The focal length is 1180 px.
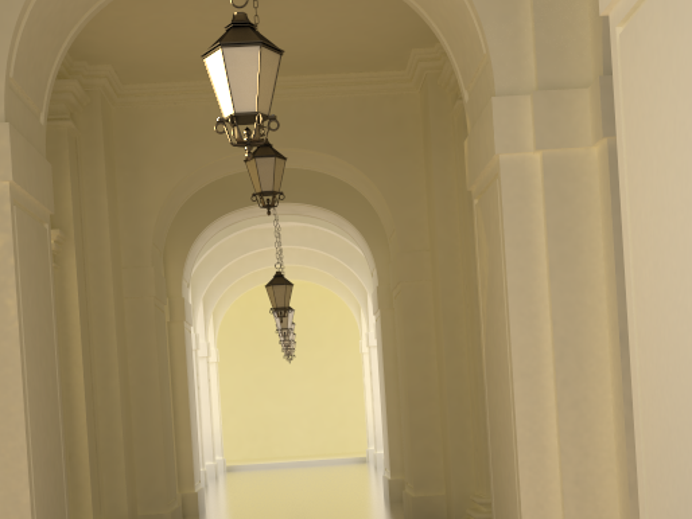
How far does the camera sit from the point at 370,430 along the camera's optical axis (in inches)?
1498

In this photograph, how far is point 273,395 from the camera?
4350 centimetres

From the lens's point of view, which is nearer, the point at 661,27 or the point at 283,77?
the point at 661,27

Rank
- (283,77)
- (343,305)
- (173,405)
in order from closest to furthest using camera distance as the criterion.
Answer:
(283,77), (173,405), (343,305)

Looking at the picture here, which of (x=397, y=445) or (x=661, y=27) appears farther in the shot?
(x=397, y=445)

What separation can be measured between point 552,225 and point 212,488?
21528mm

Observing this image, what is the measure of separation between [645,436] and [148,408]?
12369 millimetres

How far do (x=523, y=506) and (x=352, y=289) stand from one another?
2625cm

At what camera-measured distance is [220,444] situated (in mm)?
37811

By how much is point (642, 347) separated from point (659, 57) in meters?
1.29

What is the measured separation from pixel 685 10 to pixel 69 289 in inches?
464

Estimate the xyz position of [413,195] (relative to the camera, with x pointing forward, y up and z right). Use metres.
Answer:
(17.51, 0.91, 0.99)

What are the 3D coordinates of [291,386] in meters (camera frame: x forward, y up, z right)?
(43.57, -4.73, -2.02)

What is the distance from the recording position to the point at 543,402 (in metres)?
8.70

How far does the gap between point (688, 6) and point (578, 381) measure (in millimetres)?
4345

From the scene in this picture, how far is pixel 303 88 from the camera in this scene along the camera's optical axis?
57.5 feet

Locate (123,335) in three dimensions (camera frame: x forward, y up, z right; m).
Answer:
(16.76, -1.09, -3.16)

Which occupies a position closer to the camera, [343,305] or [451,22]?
[451,22]

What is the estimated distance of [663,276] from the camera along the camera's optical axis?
5109mm

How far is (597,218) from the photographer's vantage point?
8.79m

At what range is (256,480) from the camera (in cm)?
3122

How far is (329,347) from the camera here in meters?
43.8

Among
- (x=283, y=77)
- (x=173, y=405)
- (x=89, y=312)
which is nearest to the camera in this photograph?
(x=89, y=312)
